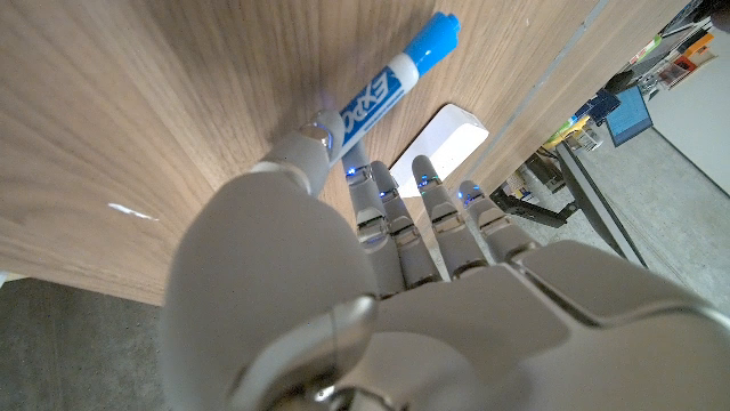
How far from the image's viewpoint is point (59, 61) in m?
0.094

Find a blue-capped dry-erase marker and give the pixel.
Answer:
(386, 88)
